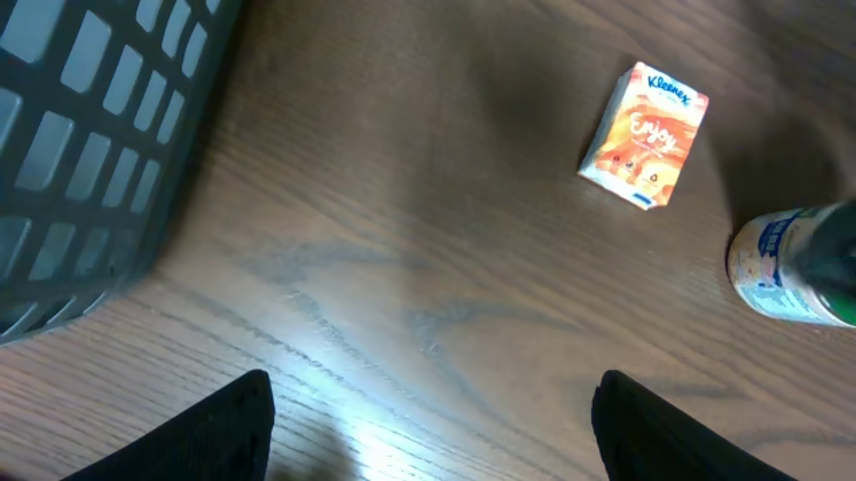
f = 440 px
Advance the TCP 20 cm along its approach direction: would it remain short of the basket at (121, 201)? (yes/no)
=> no
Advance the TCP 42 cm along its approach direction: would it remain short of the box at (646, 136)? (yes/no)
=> no
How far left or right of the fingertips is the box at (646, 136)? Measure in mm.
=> Approximately 125 mm right.
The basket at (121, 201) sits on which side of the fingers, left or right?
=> The answer is left.
